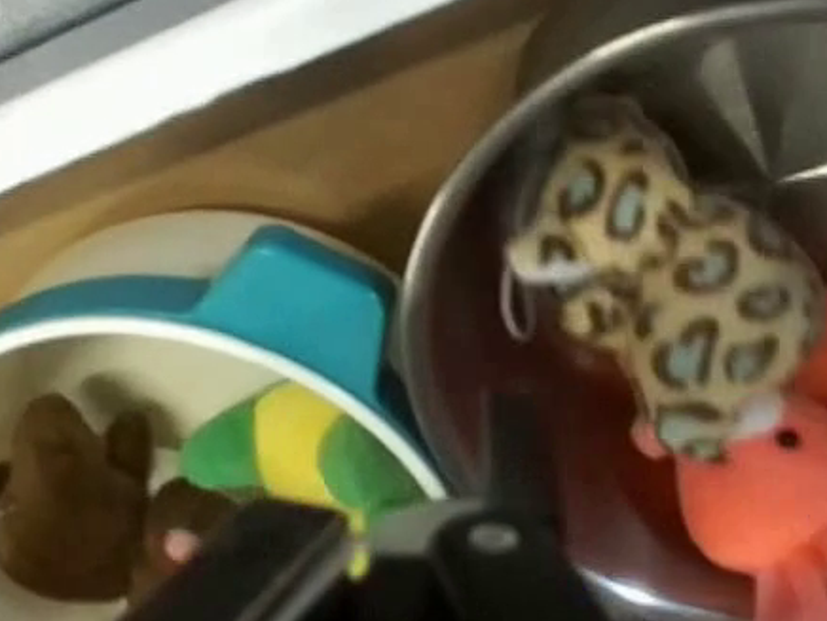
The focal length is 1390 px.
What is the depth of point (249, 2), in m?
0.205
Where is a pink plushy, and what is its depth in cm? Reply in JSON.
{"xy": [772, 500], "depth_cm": 25.7}
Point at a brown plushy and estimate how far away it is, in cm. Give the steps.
Pixel: (63, 490)
Edges: (55, 599), (77, 410)
Size in the image = sqrt((77 - 55)**2 + (599 - 410)**2) = 190 px
Physical size ~ 4.2 cm
Depth = focal length * physical size / size in the image = 1390 * 4.2 / 190 = 30.7 cm
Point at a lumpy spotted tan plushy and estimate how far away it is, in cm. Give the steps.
Pixel: (687, 285)
Edges: (539, 183), (781, 387)
Size in the image = sqrt((781 - 539)**2 + (387 - 183)**2) = 317 px
Physical size ~ 5.8 cm
Depth = focal length * physical size / size in the image = 1390 * 5.8 / 317 = 25.4 cm
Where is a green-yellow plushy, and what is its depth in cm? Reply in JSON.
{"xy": [283, 447], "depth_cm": 28.8}
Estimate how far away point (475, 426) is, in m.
0.254
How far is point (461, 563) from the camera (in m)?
0.117
